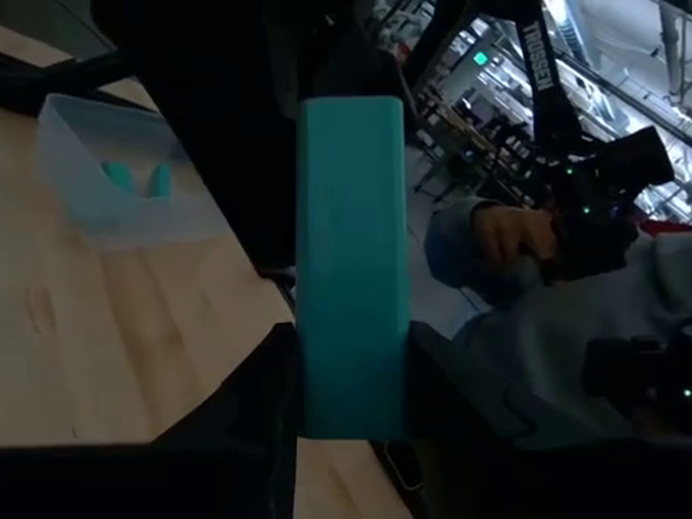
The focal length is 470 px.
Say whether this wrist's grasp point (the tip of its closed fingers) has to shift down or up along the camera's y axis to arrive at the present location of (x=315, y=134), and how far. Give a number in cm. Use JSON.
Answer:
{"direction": "up", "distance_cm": 4.7}

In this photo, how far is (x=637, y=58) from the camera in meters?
4.183

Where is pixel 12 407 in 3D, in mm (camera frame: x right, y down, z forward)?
(-181, 80, 238)

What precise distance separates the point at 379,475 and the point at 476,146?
404.7 centimetres

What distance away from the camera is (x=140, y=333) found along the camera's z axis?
1.096ft

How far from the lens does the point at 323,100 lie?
10.4 centimetres

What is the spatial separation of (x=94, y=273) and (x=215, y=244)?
0.508 ft

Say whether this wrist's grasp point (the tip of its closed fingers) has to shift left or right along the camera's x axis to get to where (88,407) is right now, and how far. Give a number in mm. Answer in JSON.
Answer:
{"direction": "left", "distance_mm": 156}

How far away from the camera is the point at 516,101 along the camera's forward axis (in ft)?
13.431

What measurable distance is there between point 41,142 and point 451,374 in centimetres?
40.2

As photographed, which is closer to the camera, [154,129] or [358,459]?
[358,459]

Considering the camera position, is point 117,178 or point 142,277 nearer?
point 142,277

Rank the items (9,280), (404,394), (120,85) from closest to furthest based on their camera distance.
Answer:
(404,394) < (9,280) < (120,85)

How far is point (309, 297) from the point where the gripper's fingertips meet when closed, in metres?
0.019

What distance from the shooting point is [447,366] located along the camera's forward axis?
8.1 centimetres

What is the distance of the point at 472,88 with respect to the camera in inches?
166.28

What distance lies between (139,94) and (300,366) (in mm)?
633

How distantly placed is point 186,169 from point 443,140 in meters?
3.942

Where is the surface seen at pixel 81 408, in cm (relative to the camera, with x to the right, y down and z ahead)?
(-15.7, 8.9, 26.4)

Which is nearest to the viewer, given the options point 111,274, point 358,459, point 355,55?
point 355,55

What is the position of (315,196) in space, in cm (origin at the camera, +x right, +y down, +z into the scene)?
(-0.7, -1.4, 10.1)

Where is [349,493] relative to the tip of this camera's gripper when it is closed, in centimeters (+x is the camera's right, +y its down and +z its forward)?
(0.1, 16.3, 25.4)

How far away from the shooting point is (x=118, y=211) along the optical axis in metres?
0.344

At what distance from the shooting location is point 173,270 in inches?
16.18

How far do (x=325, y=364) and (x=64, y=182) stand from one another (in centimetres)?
35.0

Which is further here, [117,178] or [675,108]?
[675,108]

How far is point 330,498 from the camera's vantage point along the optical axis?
347mm
